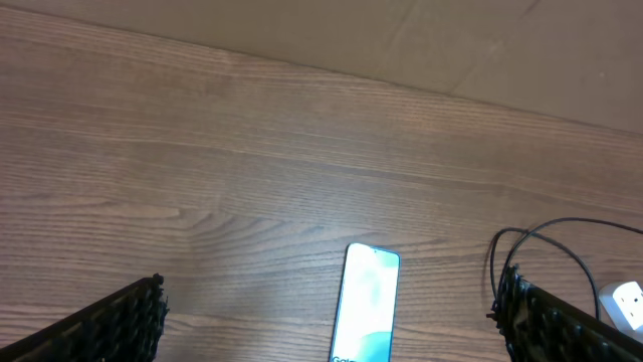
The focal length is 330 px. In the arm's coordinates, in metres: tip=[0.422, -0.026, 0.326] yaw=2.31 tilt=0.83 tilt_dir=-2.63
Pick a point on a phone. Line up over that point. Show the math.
Phone: pixel (363, 338)
Where the gripper would land: (255, 298)
Gap right in the image: about 0.136 m
Gap up in the image: about -0.047 m
Image right, in the arm's axes = (cos(yaw), sin(yaw)) = (cos(2.31), sin(2.31)) = (-0.674, 0.739)
Image up, in the arm's axes = (-sin(yaw), cos(yaw)) = (-0.739, -0.674)
Move = gap right * image right + gap up * image up = 0.136 * (-0.674, 0.739) + (-0.047) * (-0.739, -0.674) = (-0.057, 0.132) m
New position = tip + move = (0.422, -0.026) + (-0.057, 0.132) = (0.365, 0.106) m
Distance to move = sqrt((-0.057)^2 + 0.132^2) = 0.144 m
Lined up already (within 0.02 m)? 0.144 >= 0.02, so no
